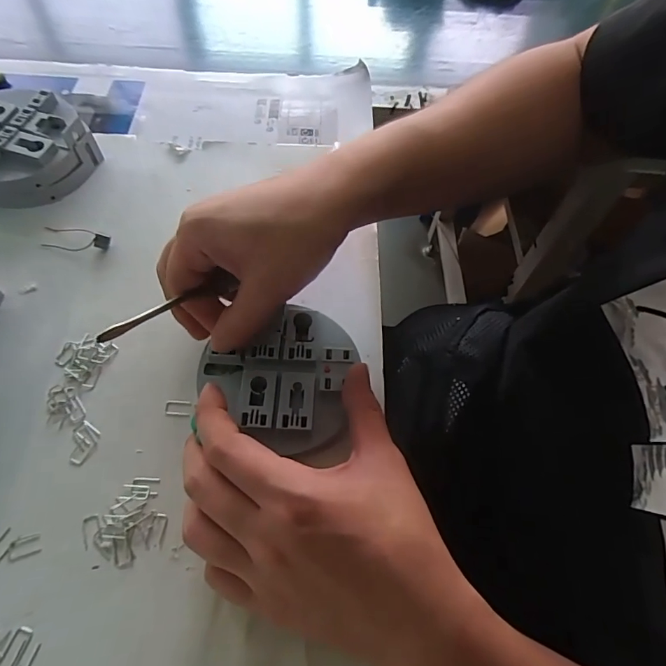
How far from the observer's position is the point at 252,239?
23.0 cm

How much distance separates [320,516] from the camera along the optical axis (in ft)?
0.65

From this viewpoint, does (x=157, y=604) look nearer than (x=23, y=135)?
Yes

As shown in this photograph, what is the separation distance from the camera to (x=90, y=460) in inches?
10.39

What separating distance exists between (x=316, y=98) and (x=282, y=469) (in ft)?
1.23

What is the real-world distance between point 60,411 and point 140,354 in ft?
0.19

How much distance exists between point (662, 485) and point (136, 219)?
39.1cm

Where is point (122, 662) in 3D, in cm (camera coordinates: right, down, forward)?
(-10.5, 16.4, 22.1)

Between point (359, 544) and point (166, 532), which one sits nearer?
point (359, 544)

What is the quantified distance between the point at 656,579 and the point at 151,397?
0.34 metres

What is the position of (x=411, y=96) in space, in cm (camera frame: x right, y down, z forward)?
(7.9, -23.8, 44.7)

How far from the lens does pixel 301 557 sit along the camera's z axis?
0.20 m

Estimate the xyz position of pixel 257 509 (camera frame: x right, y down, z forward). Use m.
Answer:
(-0.035, 0.081, 0.203)

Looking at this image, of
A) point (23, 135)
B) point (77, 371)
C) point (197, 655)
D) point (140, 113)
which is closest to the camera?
point (197, 655)

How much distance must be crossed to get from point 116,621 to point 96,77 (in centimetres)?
46.6

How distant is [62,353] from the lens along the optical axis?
0.970 feet

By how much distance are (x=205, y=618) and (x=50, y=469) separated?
12.3cm

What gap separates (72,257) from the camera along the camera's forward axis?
0.33m

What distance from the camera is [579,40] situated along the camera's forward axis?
0.30 m

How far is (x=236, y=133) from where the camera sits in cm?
40.5

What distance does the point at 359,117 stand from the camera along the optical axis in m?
0.43

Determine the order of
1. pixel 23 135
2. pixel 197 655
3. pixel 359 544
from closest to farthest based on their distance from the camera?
pixel 359 544
pixel 197 655
pixel 23 135

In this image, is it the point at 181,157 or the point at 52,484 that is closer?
the point at 52,484
